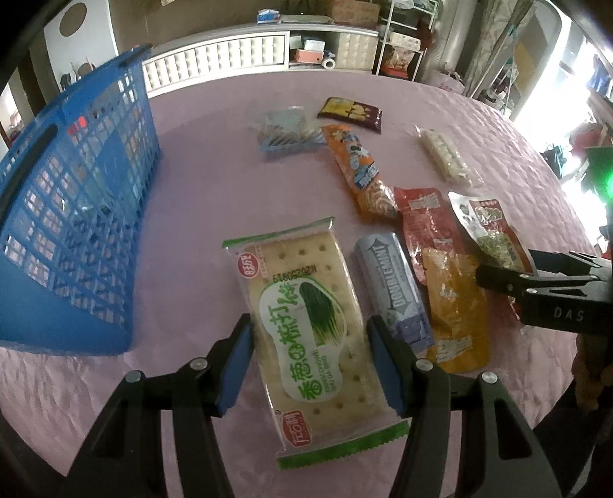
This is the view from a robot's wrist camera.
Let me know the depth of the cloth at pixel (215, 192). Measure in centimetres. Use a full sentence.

The distance from the camera to the cloth at pixel (215, 192) is 17.8cm.

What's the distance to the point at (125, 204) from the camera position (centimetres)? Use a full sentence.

The point at (125, 204) has a depth from the camera of 12.6cm.

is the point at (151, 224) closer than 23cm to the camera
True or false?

true

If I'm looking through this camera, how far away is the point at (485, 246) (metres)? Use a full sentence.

From the viewpoint of this photo, the point at (485, 246) is 0.164m away.

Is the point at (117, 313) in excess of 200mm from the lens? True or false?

false

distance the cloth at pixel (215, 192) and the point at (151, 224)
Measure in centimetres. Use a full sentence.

Between the cloth at pixel (215, 192) and the point at (151, 224), the distance is 6.2cm.

